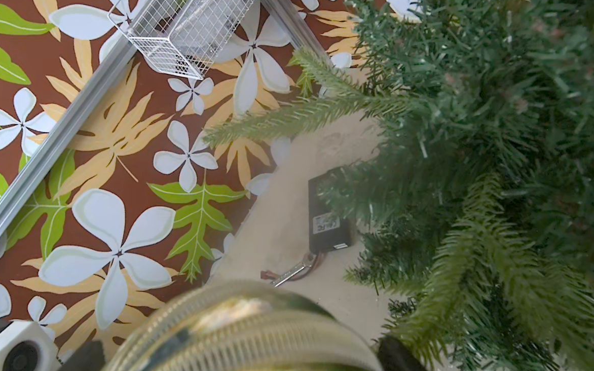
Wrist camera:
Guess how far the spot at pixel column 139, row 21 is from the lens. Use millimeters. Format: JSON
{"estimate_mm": 539}
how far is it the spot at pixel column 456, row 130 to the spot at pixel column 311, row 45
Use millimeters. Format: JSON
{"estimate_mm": 683}
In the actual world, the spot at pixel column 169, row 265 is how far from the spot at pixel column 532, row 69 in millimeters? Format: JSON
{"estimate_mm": 713}
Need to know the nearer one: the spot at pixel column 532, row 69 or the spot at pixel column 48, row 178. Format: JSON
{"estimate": "spot at pixel column 532, row 69"}
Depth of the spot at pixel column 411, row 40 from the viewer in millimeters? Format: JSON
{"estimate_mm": 207}
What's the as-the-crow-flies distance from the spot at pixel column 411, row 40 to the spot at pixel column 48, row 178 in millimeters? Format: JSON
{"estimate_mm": 587}
